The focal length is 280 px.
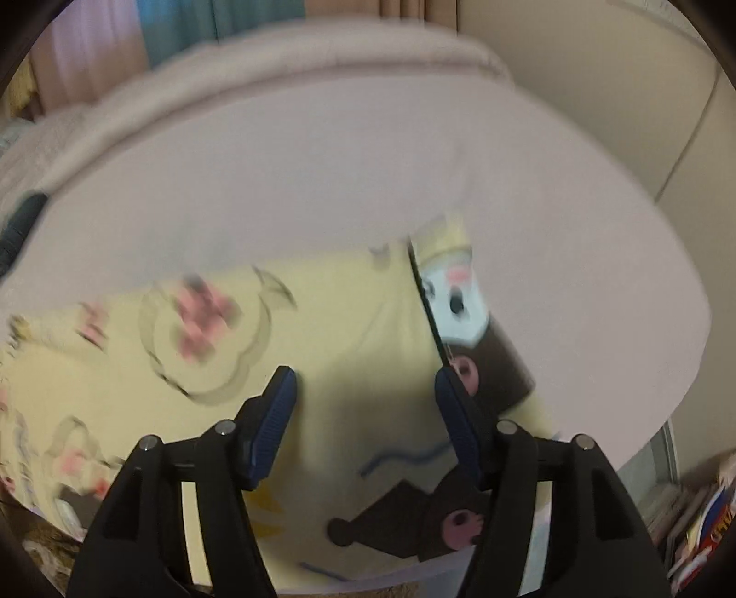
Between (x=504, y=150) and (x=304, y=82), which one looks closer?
(x=504, y=150)

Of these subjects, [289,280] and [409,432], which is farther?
[289,280]

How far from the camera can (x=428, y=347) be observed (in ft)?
0.451

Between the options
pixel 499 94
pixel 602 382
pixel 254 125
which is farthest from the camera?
pixel 499 94

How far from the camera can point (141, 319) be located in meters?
0.147

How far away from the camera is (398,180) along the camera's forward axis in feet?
0.704

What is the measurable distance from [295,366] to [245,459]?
0.239 feet

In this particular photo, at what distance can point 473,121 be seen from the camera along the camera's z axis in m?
0.286

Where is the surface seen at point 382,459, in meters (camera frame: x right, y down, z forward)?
(0.005, 0.072, 0.111)

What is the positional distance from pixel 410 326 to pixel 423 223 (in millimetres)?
82

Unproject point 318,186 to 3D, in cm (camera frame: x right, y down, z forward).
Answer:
(-4.3, -9.1, 21.2)

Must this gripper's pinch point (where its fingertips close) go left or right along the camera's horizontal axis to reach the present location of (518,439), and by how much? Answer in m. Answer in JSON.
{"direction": "right", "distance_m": 0.040}

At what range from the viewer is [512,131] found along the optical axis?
0.913 ft

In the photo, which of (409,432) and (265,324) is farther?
(265,324)

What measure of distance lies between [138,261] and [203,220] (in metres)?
0.073

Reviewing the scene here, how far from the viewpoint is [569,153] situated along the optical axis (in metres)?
0.262

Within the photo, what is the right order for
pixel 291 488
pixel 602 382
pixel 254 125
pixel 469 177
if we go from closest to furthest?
pixel 291 488 → pixel 602 382 → pixel 469 177 → pixel 254 125

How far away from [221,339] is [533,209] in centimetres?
24.9

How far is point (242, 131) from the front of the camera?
0.289 m

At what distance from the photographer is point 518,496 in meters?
0.046

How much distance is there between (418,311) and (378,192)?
0.357 ft

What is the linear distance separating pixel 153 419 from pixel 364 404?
125 millimetres

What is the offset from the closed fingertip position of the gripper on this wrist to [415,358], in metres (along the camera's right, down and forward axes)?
(0.020, -0.008, 0.006)

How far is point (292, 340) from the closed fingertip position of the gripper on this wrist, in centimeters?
4.6

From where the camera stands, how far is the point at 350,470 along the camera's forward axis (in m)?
0.109

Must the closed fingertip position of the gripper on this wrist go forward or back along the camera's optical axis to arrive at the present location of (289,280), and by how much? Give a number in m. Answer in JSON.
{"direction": "forward", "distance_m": 0.028}

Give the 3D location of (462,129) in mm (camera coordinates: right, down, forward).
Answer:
(105, -196, 269)
